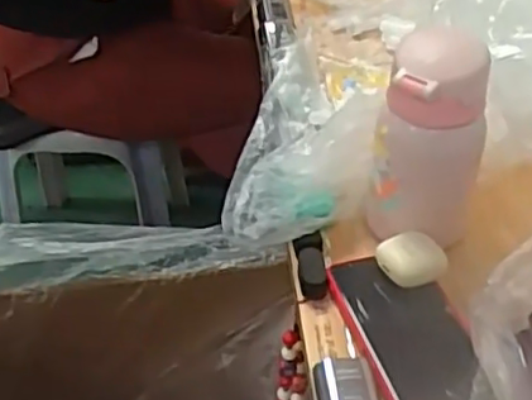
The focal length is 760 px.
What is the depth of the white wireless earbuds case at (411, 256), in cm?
56.2
